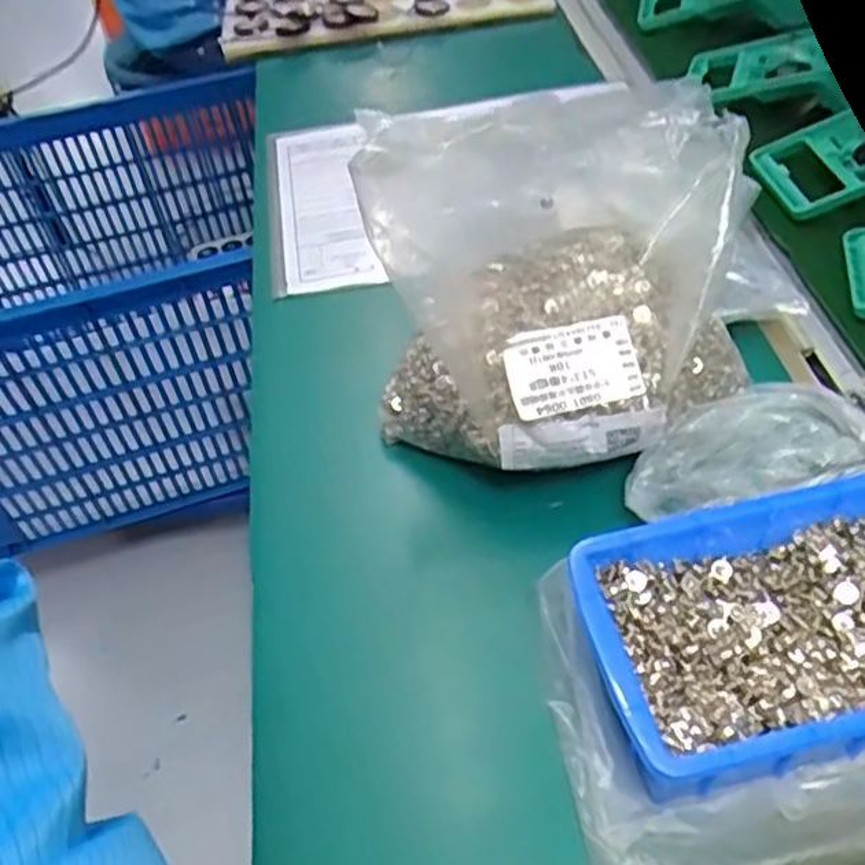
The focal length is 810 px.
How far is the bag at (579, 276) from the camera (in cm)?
40.5
